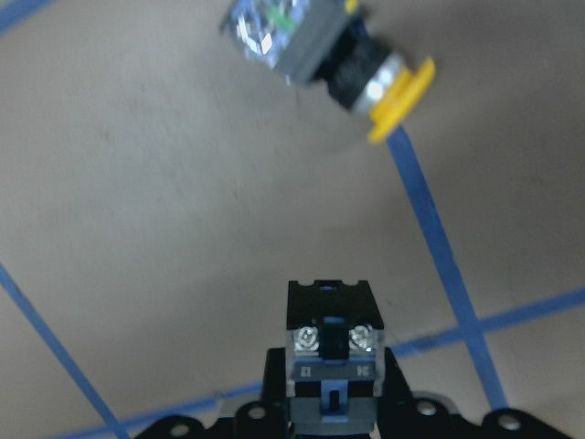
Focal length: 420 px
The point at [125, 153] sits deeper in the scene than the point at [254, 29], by 5 cm.
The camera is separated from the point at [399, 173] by 20 cm.
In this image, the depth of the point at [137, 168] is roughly 22 cm.
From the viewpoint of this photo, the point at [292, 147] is 20 cm away.
